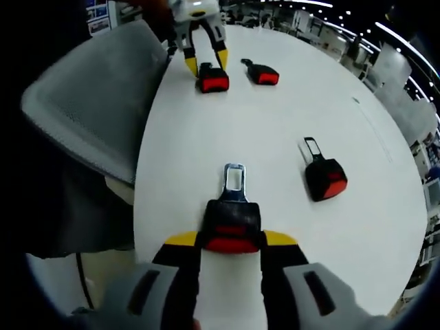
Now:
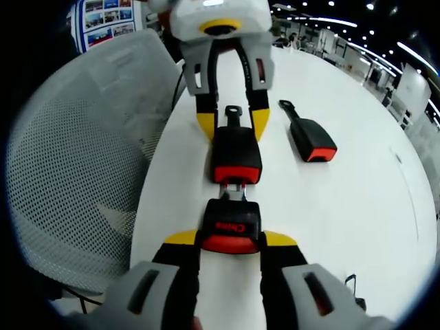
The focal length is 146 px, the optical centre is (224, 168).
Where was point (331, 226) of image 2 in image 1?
[283, 113]
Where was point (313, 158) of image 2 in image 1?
[262, 81]
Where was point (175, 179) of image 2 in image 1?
[174, 98]
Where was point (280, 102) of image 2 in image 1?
[242, 60]
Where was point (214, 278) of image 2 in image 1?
[204, 137]
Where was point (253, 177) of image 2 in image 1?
[222, 86]
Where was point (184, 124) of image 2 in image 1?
[175, 76]
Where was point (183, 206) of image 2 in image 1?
[181, 107]
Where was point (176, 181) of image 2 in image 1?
[175, 98]
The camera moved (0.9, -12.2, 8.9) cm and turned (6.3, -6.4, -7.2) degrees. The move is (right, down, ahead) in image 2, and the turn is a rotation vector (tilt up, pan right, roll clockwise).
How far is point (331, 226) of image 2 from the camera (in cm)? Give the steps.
Same point in image 1: (283, 113)
Lens distortion: too large to triangulate
Depth ≈ 12.6 cm
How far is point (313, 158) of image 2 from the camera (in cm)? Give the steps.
Same point in image 1: (262, 81)
Lens distortion: too large to triangulate
Depth ≈ 16.6 cm
